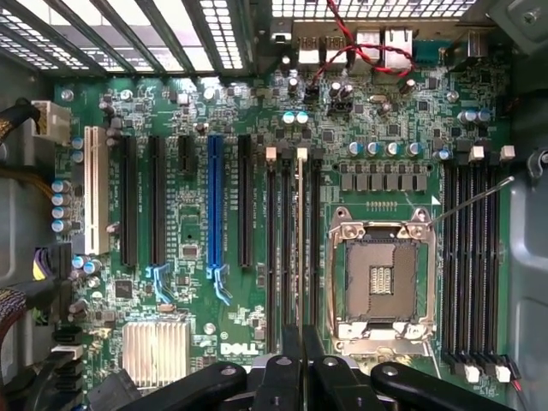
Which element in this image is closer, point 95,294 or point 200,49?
point 200,49

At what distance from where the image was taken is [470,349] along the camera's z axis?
0.777ft

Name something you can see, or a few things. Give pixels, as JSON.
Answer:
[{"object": "ram", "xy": [299, 230]}]

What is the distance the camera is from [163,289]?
9.47 inches

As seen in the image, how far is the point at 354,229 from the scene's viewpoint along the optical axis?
23.3cm

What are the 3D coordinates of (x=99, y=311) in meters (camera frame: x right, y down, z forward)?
(-0.125, 0.073, 0.240)

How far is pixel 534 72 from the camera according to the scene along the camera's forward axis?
0.702ft

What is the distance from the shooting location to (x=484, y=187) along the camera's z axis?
0.770 ft

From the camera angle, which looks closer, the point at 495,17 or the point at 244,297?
the point at 495,17

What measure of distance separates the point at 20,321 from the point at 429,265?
0.927 ft

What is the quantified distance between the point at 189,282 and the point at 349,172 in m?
0.138

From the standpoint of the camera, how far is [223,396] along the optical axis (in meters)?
0.087

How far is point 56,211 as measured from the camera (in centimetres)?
23.0

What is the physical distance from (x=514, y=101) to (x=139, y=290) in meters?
0.288

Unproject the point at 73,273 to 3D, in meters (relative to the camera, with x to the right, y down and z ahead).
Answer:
(-0.136, 0.044, 0.228)

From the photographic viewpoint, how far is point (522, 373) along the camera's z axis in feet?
0.742

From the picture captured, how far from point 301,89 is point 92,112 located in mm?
149
